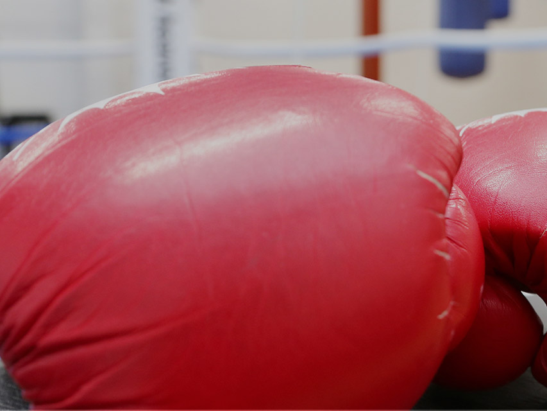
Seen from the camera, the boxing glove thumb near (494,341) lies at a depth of 736 mm.
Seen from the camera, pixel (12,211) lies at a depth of 666 mm.
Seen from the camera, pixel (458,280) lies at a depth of 690 mm.
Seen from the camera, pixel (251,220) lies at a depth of 657 mm.
